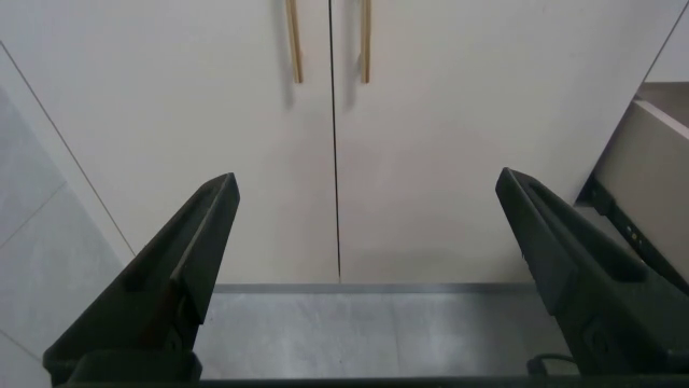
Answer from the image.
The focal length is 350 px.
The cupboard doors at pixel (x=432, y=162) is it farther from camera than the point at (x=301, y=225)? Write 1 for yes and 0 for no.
0
